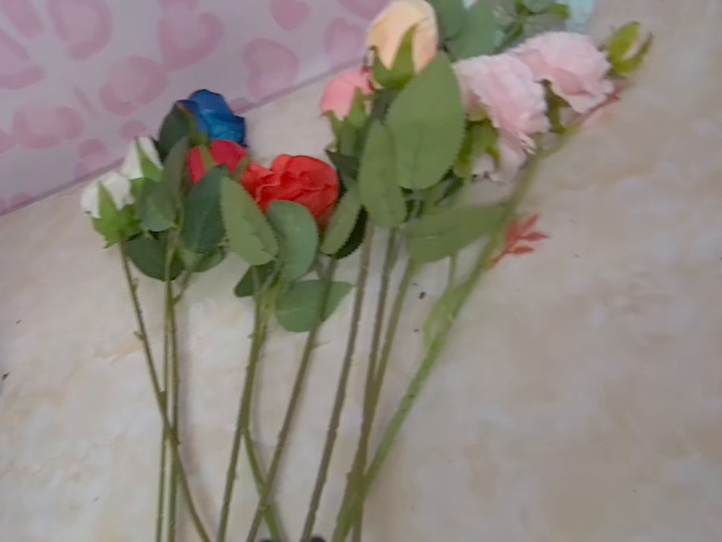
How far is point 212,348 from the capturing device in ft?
1.125

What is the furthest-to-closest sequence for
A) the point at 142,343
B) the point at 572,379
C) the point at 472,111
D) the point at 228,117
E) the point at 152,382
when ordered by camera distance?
1. the point at 228,117
2. the point at 142,343
3. the point at 152,382
4. the point at 472,111
5. the point at 572,379

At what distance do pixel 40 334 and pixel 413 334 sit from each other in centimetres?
31.5

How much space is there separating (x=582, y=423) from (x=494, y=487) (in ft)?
0.170

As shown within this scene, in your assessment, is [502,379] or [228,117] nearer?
[502,379]

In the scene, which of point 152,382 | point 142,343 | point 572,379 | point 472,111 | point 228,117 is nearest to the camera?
point 572,379

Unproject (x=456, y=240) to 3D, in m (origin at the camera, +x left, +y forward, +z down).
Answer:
(-0.051, 0.295, -0.016)

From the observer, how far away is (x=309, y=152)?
43.3cm

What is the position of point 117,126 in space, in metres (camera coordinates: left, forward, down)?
(0.265, 0.518, -0.146)

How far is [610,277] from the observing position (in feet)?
1.001

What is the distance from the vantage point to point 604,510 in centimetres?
24.3

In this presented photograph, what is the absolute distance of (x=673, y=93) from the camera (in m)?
0.369

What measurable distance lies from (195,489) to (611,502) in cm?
21.4

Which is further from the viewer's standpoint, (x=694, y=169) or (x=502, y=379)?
(x=694, y=169)

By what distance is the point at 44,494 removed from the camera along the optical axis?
31.0 cm

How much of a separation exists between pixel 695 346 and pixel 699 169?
0.112m

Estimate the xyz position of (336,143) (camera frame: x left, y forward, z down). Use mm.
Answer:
(22, 390, -91)

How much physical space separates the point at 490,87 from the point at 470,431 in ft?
0.587

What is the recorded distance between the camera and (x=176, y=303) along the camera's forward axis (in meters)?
0.374

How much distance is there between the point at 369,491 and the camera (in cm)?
26.6

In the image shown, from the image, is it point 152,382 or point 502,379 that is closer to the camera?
point 502,379

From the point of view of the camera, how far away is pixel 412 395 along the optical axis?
27.5 cm

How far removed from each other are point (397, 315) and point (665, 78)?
0.791 feet
